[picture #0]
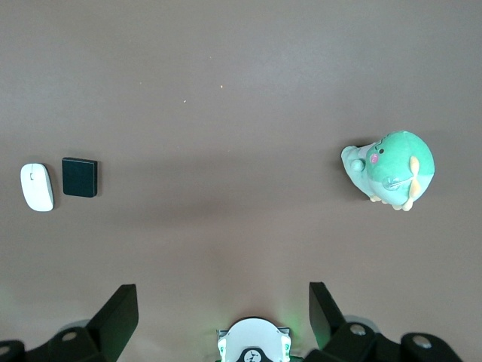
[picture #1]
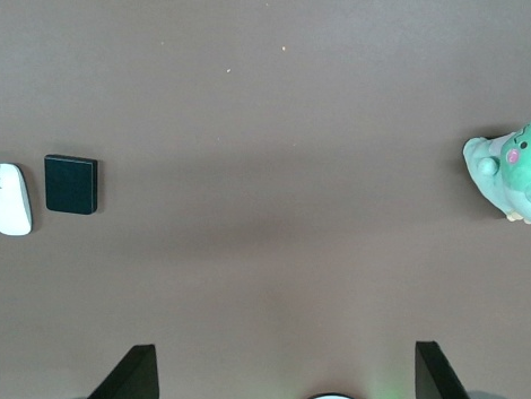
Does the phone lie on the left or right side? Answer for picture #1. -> left
